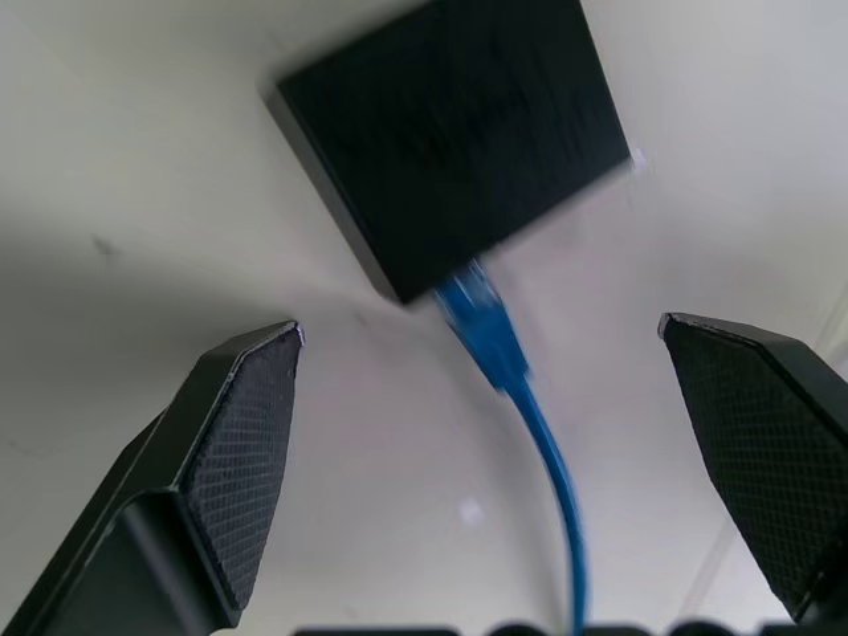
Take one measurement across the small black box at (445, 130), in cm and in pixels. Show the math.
Physical size ≈ 5.6 cm
Endpoints: (324, 202), (593, 43)
Size in the image = √((593 - 324)² + (202 - 43)²) = 312 px
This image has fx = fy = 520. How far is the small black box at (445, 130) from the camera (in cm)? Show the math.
Distance from the camera = focal length × physical size / size in the image = 520 × 5.6 / 312 = 9.3 cm
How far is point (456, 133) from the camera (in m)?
0.087
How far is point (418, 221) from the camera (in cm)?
8.9
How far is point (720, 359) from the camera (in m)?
0.084
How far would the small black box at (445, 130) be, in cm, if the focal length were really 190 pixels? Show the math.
Distance from the camera = focal length × physical size / size in the image = 190 × 5.6 / 312 = 3.4 cm
